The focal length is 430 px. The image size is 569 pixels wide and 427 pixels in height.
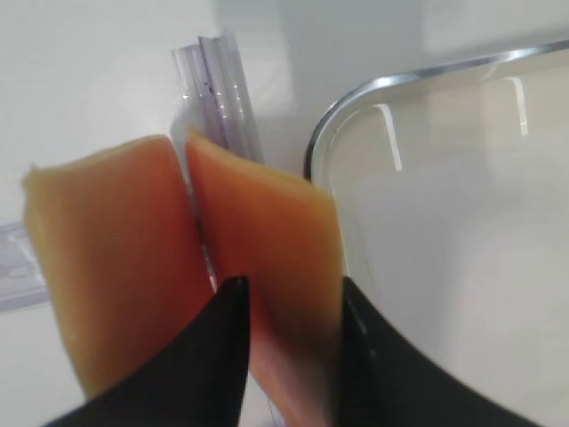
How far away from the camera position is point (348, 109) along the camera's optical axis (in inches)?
6.24

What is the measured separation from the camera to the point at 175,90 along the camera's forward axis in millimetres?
156

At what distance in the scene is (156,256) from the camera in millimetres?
110

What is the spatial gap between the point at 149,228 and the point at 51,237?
1.47 inches

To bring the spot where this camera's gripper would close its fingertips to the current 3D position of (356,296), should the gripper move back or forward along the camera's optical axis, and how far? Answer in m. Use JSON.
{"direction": "back", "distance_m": 0.019}

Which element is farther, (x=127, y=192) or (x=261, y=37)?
(x=261, y=37)

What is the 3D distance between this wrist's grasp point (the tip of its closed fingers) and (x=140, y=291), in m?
0.042

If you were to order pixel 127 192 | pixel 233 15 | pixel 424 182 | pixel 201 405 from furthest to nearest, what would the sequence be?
pixel 424 182, pixel 233 15, pixel 127 192, pixel 201 405

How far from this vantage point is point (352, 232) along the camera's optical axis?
0.175 metres

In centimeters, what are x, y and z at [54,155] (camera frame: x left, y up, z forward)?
(8.4, 1.4, 16.1)

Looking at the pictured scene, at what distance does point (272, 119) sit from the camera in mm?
160

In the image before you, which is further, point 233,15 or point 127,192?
point 233,15

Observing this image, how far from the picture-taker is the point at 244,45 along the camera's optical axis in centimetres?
15.2

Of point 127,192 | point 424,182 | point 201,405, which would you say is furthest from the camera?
point 424,182

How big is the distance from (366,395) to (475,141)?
122 millimetres

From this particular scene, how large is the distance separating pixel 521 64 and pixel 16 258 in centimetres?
20.3

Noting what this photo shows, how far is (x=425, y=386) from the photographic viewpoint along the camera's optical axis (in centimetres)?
6.8

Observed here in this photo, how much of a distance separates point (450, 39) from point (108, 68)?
0.394 feet

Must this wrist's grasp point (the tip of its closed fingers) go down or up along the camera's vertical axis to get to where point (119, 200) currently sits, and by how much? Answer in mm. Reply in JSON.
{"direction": "up", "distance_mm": 27}

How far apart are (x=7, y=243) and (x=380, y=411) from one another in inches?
6.35

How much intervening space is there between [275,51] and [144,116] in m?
0.052

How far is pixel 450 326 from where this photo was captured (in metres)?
0.189

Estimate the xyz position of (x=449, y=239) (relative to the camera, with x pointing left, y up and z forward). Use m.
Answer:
(-0.066, -0.019, 0.178)

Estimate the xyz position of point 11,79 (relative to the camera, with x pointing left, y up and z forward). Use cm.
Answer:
(9.6, 4.0, 15.3)

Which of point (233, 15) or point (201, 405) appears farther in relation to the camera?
point (233, 15)

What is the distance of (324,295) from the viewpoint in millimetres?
98

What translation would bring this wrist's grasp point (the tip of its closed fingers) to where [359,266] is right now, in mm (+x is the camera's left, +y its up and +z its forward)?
(-29, -2, 58)
